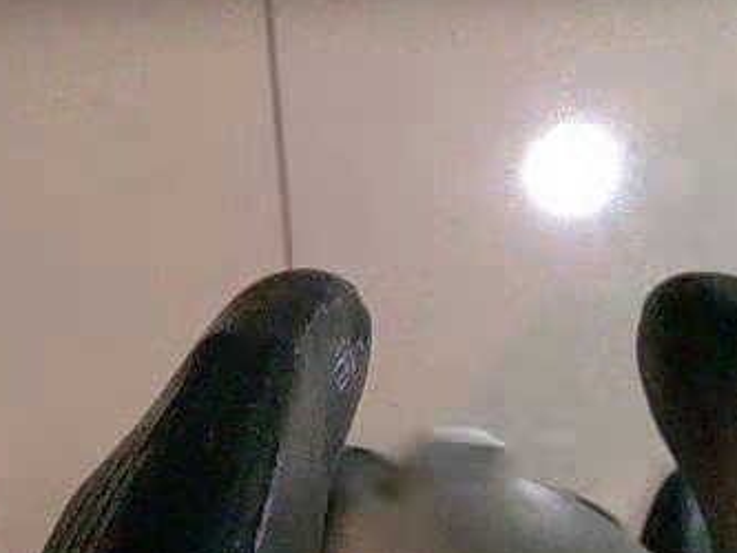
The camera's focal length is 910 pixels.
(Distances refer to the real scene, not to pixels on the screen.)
The Euclidean distance from point column 118, row 107 to point column 220, row 335 measures 22.3 inches.
From where the picture was taken, point column 355, row 355 is about 3.8 inches away.
The estimated depth of point column 667, row 405 from the camera is 3.8 inches.
